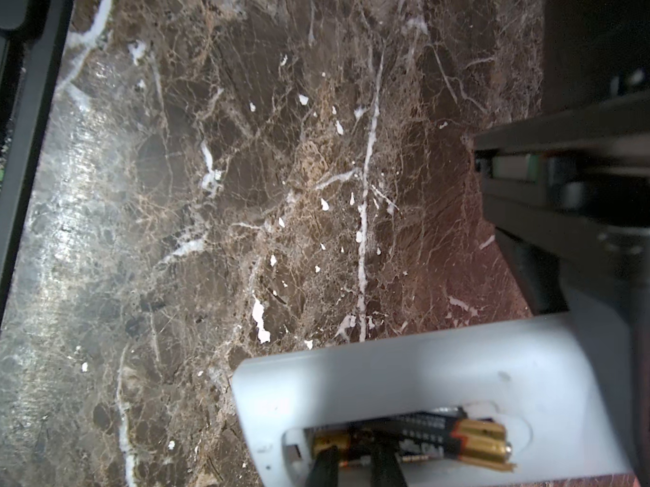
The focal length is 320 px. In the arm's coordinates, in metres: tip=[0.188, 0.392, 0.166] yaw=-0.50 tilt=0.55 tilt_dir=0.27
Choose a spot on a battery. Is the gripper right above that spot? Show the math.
Battery: pixel (443, 433)
Spot straight below the gripper: (348, 466)
Error right in the picture ~ 0.021 m
Error up in the picture ~ 0.014 m
Picture right, in the arm's axes = (cos(yaw), sin(yaw)) = (cos(-0.50), sin(-0.50)) = (0.878, -0.479)
Picture up, in the arm's axes = (-sin(yaw), cos(yaw)) = (0.479, 0.878)
Move = error right * picture right + error up * picture up = 0.021 * (0.878, -0.479) + 0.014 * (0.479, 0.878) = (0.025, 0.002) m
New position = tip + move = (0.188, 0.392) + (0.025, 0.002) = (0.213, 0.394) m
Distance to move = sqrt(0.025**2 + 0.002**2) = 0.025 m
Lined up (within 0.02 m)? 0.025 >= 0.02, so no
